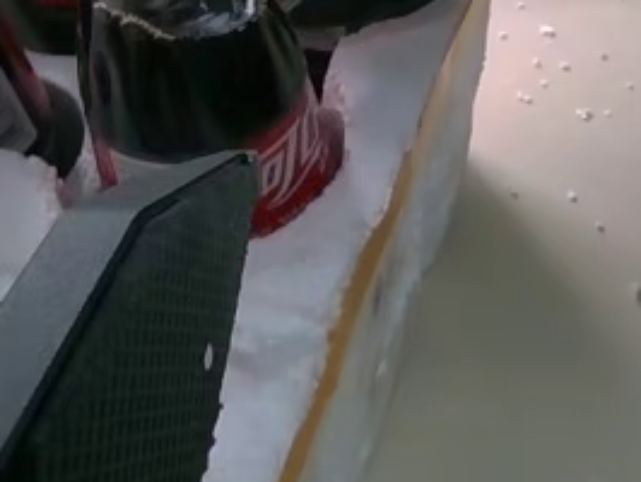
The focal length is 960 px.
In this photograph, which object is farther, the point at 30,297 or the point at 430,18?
the point at 430,18

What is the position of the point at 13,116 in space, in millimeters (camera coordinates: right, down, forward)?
(-70, -29, 232)

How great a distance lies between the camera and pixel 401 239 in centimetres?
22.7

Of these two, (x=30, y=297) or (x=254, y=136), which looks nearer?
(x=30, y=297)

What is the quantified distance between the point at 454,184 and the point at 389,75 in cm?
8.8

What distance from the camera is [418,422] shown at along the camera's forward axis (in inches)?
10.74

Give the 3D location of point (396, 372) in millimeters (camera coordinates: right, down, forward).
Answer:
(21, 36, 269)

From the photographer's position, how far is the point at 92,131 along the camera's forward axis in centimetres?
20.7

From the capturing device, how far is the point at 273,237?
0.201 meters

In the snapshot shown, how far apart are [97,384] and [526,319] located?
0.235 m

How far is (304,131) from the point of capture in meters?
0.203

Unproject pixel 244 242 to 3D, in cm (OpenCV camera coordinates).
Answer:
(-0.7, 0.0, 10.1)

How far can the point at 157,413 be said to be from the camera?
8.1 cm

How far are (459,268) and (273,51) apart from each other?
134 mm

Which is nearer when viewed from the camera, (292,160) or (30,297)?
(30,297)

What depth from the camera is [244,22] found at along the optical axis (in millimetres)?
185

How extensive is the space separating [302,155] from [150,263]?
0.127m

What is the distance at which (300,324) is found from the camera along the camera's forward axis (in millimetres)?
185

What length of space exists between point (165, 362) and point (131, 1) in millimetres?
114

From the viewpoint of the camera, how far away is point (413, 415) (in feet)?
0.901
